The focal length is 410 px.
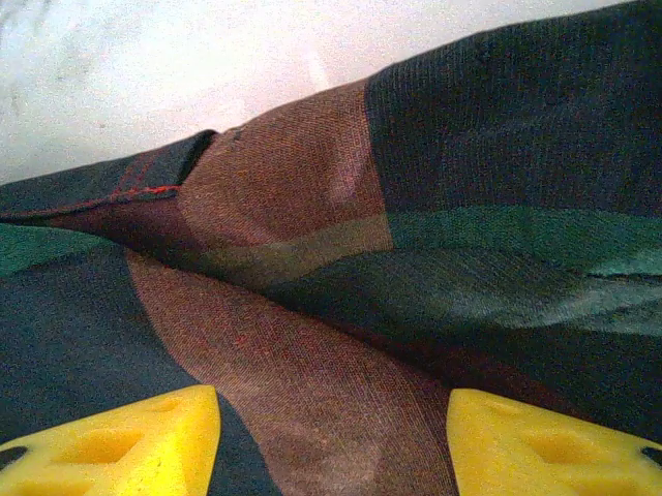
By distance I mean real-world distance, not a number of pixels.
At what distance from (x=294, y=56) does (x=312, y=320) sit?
0.073 meters

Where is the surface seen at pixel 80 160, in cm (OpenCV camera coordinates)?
(-9.1, -3.3, 14.6)

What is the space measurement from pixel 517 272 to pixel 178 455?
2.95 inches

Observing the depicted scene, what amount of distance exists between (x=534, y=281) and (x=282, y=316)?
0.058 m

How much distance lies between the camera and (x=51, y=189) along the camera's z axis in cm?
12.7

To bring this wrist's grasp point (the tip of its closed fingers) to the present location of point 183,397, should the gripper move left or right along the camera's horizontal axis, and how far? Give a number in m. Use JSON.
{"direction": "left", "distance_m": 0.031}

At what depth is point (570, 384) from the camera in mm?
89

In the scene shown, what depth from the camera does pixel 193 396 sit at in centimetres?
8.3

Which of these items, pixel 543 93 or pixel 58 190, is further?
pixel 58 190

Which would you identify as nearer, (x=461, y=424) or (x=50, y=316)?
(x=461, y=424)

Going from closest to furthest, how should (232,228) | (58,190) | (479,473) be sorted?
(479,473), (232,228), (58,190)

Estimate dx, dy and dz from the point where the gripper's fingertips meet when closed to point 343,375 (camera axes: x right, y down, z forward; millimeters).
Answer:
(2, -7, 2)

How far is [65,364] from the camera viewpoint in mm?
109

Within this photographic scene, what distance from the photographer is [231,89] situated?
0.121 m

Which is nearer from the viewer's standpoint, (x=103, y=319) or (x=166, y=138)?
(x=103, y=319)

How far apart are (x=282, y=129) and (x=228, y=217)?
0.085ft

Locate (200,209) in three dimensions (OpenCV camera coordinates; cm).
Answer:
(-3.3, -1.1, 10.4)

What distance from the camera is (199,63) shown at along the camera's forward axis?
0.122 meters

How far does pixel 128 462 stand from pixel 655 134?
0.104 m

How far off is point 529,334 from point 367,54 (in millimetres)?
80

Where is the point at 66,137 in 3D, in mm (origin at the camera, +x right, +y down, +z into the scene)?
(-95, -41, 145)

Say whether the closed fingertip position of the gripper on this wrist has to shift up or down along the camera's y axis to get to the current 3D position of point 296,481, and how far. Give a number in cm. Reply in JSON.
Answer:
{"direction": "down", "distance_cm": 2.1}

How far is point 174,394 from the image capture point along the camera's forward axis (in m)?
0.084

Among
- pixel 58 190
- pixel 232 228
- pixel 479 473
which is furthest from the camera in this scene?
pixel 58 190

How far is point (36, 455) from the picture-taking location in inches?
2.43

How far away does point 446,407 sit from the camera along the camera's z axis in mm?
93

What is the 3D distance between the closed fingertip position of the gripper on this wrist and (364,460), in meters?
0.014
